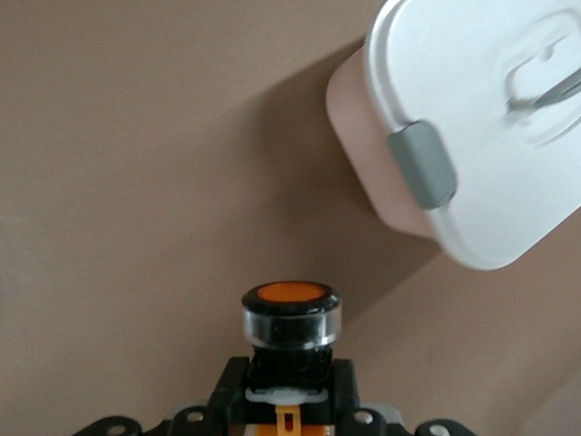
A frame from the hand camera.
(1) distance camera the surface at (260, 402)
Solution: 13.5 centimetres
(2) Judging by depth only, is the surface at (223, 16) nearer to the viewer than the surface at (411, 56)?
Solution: no
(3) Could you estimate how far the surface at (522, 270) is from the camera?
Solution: 56.5 centimetres
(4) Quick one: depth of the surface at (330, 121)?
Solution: 46.0 centimetres
